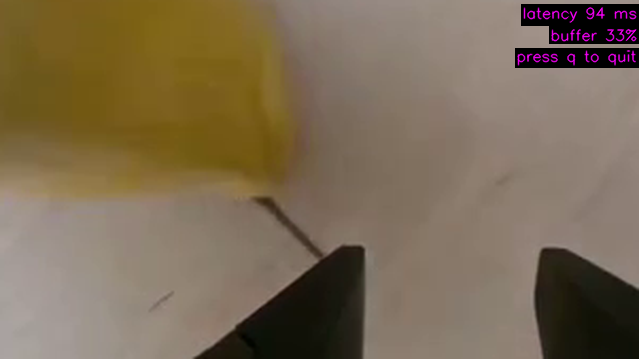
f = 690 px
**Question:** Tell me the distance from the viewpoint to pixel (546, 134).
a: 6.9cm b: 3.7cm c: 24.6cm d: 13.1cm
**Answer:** d

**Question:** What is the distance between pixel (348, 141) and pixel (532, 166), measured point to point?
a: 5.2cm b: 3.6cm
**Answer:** b

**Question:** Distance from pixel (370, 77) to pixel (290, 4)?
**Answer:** 2.0cm

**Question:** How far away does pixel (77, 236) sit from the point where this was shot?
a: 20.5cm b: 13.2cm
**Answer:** b

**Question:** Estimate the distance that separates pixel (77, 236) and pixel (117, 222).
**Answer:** 0.8cm

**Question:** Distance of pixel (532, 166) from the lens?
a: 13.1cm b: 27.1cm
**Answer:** a

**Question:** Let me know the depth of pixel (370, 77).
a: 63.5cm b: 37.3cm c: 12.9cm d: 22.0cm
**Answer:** c

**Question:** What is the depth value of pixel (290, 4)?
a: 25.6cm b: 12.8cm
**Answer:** b

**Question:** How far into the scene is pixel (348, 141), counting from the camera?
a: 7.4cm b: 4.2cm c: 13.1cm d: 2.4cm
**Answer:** c

